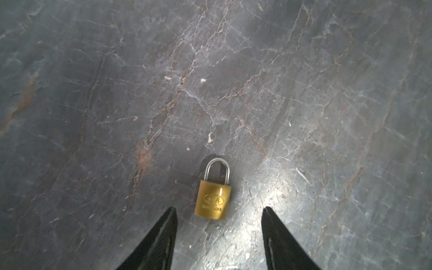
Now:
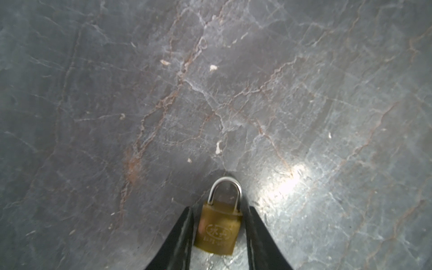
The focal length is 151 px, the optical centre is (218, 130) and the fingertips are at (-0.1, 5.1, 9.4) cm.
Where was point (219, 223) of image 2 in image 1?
[213, 192]
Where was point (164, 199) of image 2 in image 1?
[169, 181]
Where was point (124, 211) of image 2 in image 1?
[136, 194]
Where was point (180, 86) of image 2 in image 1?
[179, 94]
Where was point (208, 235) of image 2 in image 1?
[206, 203]
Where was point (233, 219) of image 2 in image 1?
[225, 189]
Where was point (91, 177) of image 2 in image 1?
[109, 168]
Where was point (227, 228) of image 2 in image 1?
[220, 196]
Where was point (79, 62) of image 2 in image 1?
[103, 80]
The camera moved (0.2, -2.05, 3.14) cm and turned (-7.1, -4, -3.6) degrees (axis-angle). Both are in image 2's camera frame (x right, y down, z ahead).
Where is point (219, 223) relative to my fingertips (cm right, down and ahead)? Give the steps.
Same point in image 1: (213, 192)
Lens distortion: small
Corrected for the turn = (213, 192) rotated by (7.1, 4, 3.6) degrees = (220, 171)
Shift in y = 171 - 223 = -52 px
Pixels from centre = 171 - 130 = 41 px
Depth = (focal length * move down - pixels from centre * move ahead) / shift = (151 * (-2.05) - 41 * 3.14) / (-52) = (-309.55 - 128.74) / (-52) = -438.29 / (-52) = 8.4 cm
Right of the camera: about 0.0 cm
Down from the camera: about 4.9 cm
From the fingertips = (right, down, depth) - fingertips = (0.0, 4.9, 8.4) - (-0.1, 5.1, 9.4) = (0.1, -0.2, -1.0) cm
Would closing now pinch that exact spot? yes
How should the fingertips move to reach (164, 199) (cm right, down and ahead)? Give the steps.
Same point in image 1: (169, 181)
Lens distortion: small
Corrected for the turn = (169, 181) rotated by (7.1, 4, 3.6) degrees = (179, 157)
Shift in y = 157 - 199 = -42 px
Pixels from centre = 157 - 130 = 27 px
Depth = (focal length * move down - pixels from centre * move ahead) / shift = (151 * (-2.05) - 27 * 3.14) / (-42) = (-309.55 - 84.78) / (-42) = -394.33 / (-42) = 9.4 cm
Right of the camera: about -3.4 cm
Down from the camera: about 4.0 cm
From the fingertips = (right, down, depth) - fingertips = (-3.4, 4.0, 9.4) - (-0.1, 5.1, 9.4) = (-3.3, -1.1, 0.0) cm
Would closing now pinch that exact spot? maybe
